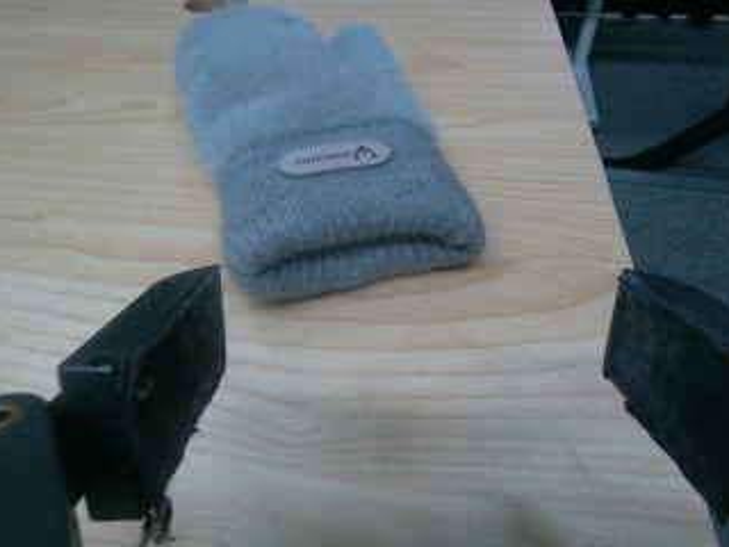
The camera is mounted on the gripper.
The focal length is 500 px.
1. How far is the wooden table at column 363, row 454 from where the picture was taken (mm)? Return JSON.
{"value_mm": 129}
2. What distance is there between the surface at column 452, row 39 and the wooden table at column 363, row 454 (mm)? Return JSON.
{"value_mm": 272}
3. Looking at this photo, what's the depth of the surface at column 144, row 226 (mm)? Return JSON.
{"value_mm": 196}
4. What's the z-distance of the surface at column 105, row 447 from the camera (mm)? Return JSON.
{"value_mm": 64}
5. Depth to the surface at column 702, row 231, please. (Unit: mm) Return JSON.
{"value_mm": 1020}
6. How far is the surface at column 12, row 516 away from the surface at column 702, row 231 (mm)? Return JSON.
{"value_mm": 1225}
7. Quick check: how far is the surface at column 105, row 447 from the surface at column 144, row 226 (mm)? Return JSON.
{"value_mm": 148}
